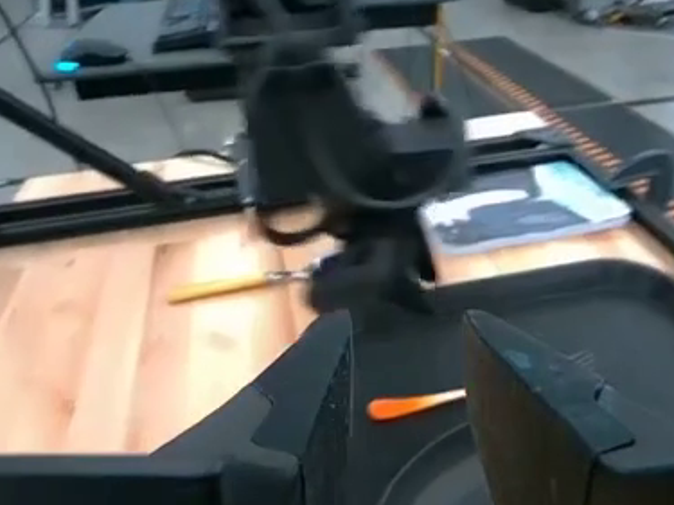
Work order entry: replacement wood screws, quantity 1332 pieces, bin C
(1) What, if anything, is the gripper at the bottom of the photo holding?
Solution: The gripper's jaws are open and do not appear to be holding anything.
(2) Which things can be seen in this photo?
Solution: In view are black gripper jaws, a blurry black robot arm, a wooden tabletop, a black tray, an orange utensil, a tool with a yellow-orange handle, a flat package with a clear surface, a black frame, and a computer mouse and keyboard.
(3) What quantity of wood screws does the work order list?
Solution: The work order lists 1332 pieces.
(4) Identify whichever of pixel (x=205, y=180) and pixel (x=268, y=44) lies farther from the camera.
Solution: Pixel (x=205, y=180)
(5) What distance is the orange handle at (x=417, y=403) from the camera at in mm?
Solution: Approx. 454 millimetres
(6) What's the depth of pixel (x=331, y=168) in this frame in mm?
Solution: Approx. 305 millimetres
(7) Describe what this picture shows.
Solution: Two open black gripper jaws reach over a wooden table with a black tray and some utensils, while another dark, blurry robot arm is in motion ahead.
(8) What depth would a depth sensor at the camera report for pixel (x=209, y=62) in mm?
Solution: Approx. 1049 millimetres
